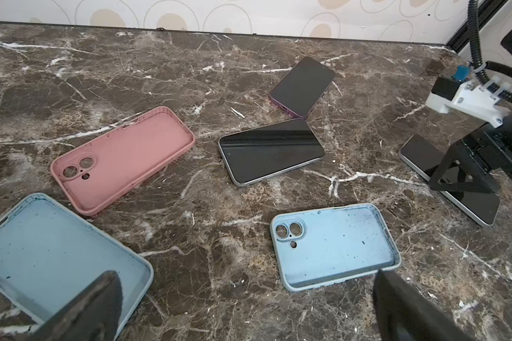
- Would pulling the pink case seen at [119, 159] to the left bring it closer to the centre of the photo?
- No.
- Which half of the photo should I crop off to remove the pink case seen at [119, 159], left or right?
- Left.
